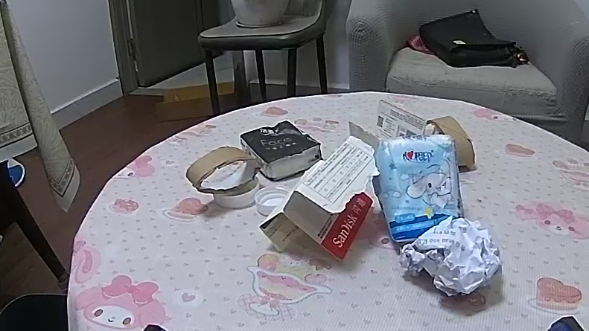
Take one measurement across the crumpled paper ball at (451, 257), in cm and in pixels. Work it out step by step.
True span ≈ 4.5 cm
Edge pixels: (432, 227), (473, 292)
Span in the image = √((473 − 432)² + (292 − 227)²) = 77 px
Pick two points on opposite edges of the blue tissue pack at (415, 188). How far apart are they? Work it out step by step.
True span ≈ 5.9 cm
Edge pixels: (375, 193), (459, 183)
Span in the image = √((459 − 375)² + (193 − 183)²) = 85 px
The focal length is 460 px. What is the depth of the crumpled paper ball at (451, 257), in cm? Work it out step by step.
Distance from the camera = focal length × true span ÷ span in the image = 460 × 4.5 ÷ 77 = 26.9 cm
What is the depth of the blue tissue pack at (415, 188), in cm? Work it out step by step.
Distance from the camera = focal length × true span ÷ span in the image = 460 × 5.9 ÷ 85 = 31.9 cm
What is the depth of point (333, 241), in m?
0.302
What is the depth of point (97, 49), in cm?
212.4
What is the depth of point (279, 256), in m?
0.304
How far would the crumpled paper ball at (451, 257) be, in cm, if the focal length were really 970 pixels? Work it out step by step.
Distance from the camera = focal length × true span ÷ span in the image = 970 × 4.5 ÷ 77 = 56.7 cm
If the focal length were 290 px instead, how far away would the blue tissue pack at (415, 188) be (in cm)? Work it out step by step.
Distance from the camera = focal length × true span ÷ span in the image = 290 × 5.9 ÷ 85 = 20.1 cm
